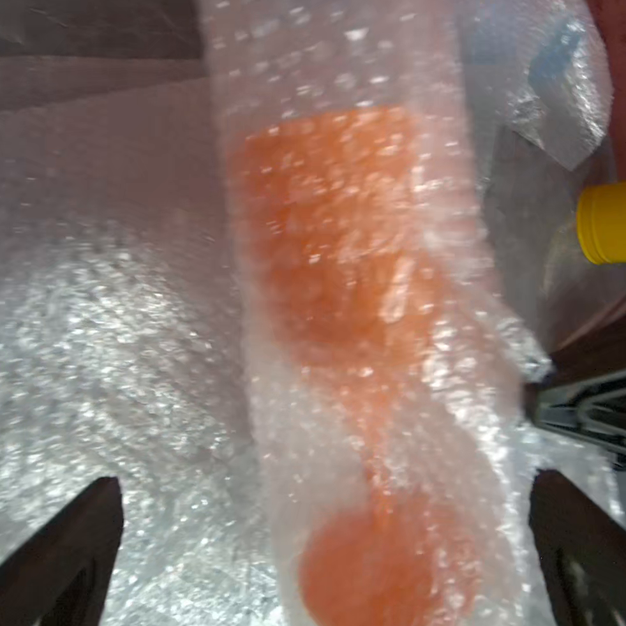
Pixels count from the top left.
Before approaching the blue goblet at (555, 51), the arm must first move 21.0 centimetres right and 6.3 centimetres up.
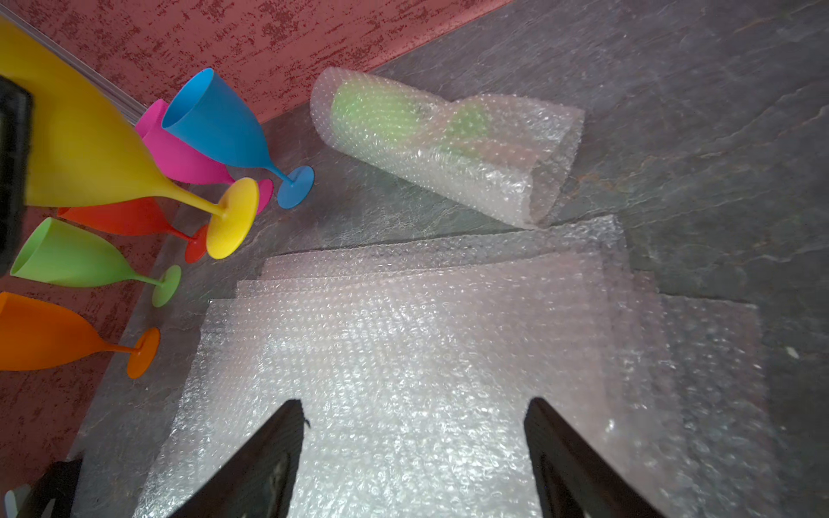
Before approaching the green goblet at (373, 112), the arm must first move 4.0 centimetres left and 7.5 centimetres up.
